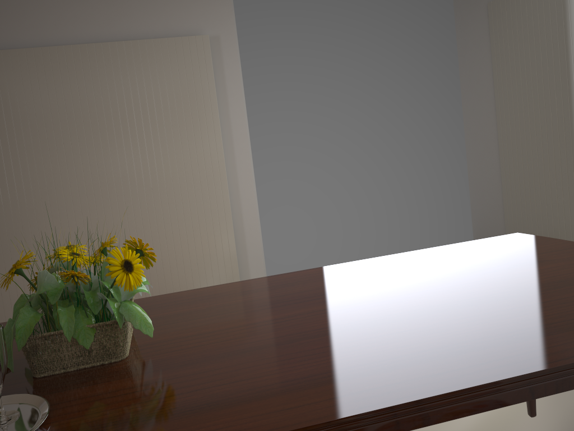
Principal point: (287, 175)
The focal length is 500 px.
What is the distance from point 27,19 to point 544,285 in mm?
3658

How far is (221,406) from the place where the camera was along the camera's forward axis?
74 cm

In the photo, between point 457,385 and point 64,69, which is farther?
point 64,69

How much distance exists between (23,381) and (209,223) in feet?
9.44

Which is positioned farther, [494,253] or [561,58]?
[561,58]

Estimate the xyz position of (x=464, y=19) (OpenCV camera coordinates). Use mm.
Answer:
(1452, -1274, 4055)

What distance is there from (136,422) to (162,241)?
3.08m

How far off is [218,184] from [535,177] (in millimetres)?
2277

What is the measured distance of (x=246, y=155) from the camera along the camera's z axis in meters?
3.87

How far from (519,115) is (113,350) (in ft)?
11.0

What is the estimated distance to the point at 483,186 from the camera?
4.10 metres

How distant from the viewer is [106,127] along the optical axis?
3.58m

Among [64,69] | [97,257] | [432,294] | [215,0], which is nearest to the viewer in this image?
[97,257]

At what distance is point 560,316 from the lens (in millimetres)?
912

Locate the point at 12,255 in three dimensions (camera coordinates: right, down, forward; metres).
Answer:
(-1.94, 0.56, 3.50)

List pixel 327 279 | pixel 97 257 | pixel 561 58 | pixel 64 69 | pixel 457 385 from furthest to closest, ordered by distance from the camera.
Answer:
pixel 64 69 > pixel 561 58 > pixel 327 279 > pixel 97 257 > pixel 457 385

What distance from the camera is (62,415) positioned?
769 millimetres

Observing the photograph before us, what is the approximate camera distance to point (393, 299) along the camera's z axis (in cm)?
110

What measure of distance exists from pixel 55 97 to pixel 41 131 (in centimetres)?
25

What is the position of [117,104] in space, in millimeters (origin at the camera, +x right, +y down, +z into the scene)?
(-1224, -515, 3588)

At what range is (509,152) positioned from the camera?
12.1 ft

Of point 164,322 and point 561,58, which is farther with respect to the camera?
point 561,58

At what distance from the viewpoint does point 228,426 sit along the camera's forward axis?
2.25ft
